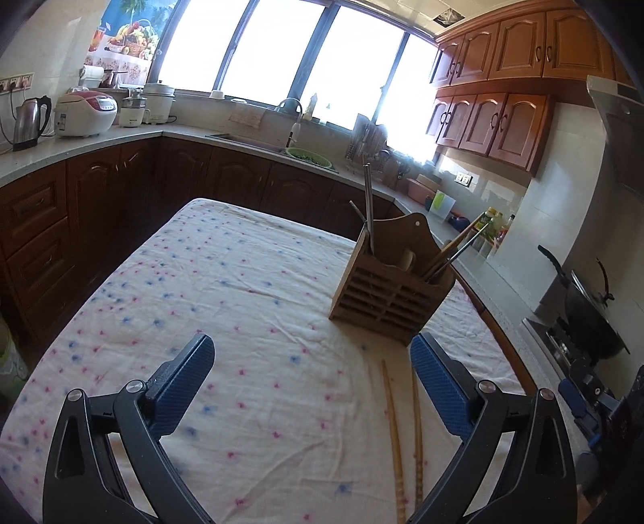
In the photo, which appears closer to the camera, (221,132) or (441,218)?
(441,218)

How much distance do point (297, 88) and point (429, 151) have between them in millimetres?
1229

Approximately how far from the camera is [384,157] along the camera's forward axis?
5.068ft

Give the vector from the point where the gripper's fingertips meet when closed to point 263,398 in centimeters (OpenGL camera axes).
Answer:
(-4.6, -10.0, -9.0)

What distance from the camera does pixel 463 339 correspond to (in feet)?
1.402

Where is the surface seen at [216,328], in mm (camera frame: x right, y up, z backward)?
(-111, -76, -275)

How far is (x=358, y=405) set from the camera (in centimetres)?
24.6

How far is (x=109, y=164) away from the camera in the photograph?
778 mm

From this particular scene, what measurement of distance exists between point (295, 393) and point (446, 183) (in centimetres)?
200.7

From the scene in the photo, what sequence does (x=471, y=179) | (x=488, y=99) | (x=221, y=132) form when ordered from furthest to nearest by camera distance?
(x=221, y=132)
(x=471, y=179)
(x=488, y=99)

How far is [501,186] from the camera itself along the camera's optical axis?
110.3cm

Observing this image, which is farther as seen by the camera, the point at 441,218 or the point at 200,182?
the point at 441,218

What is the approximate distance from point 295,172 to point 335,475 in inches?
51.38

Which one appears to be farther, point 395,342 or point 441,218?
point 441,218

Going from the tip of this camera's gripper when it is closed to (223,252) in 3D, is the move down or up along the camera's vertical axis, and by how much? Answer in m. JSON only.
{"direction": "up", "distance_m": 0.056}

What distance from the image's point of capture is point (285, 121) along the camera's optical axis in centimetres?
157.8

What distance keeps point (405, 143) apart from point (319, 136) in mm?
764

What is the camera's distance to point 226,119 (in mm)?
1554

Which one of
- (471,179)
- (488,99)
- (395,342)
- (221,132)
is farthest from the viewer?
(221,132)

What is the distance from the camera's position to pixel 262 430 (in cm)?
19.0

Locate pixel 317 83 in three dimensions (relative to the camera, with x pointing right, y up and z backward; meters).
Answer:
(0.063, 1.435, -1.590)

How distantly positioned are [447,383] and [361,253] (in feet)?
0.808

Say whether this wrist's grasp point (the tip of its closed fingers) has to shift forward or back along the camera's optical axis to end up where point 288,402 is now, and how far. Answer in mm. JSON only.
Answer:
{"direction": "forward", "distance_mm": 96}

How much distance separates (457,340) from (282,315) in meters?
0.355

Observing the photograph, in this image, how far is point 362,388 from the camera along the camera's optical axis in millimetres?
270

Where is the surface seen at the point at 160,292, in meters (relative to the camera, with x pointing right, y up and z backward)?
(-0.196, -0.036, -0.284)

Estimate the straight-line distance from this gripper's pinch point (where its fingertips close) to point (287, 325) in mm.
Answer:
200
